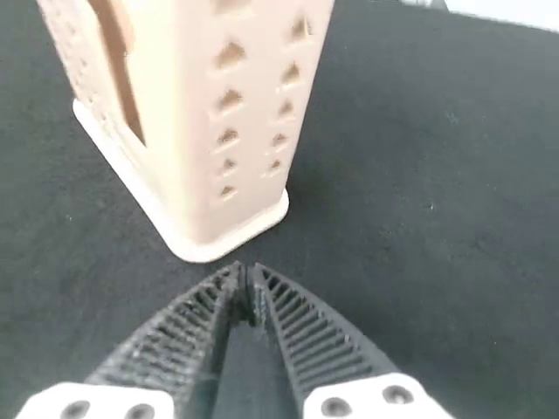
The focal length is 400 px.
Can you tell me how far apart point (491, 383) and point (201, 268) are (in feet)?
0.464

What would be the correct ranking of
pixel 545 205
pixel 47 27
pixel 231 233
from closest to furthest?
pixel 231 233 → pixel 545 205 → pixel 47 27

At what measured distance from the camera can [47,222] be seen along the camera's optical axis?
0.194 m

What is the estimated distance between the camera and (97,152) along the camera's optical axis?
219 mm

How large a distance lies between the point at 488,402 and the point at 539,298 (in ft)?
0.210

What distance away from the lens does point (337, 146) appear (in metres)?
0.240

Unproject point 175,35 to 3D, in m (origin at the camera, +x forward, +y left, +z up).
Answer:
(0.097, 0.024, 0.041)

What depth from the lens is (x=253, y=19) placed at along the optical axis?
4.25 inches

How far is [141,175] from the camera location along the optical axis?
199 mm

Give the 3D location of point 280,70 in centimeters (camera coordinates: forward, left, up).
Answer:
(13.1, -0.2, 4.4)

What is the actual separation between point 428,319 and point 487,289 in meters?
0.039

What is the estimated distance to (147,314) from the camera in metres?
0.176

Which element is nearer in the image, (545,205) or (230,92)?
(230,92)

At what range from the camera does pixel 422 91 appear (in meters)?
0.274

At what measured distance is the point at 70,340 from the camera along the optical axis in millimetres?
167

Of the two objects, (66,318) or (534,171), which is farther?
(534,171)

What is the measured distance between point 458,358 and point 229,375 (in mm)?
104

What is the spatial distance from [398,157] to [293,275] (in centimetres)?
10.3

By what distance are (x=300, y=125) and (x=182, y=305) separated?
0.309 feet

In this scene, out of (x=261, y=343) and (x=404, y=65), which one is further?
(x=404, y=65)

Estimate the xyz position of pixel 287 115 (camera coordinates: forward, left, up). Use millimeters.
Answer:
(155, -5, 34)

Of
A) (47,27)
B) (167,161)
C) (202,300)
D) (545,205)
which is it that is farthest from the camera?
(47,27)

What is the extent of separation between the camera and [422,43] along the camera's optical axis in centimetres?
30.3
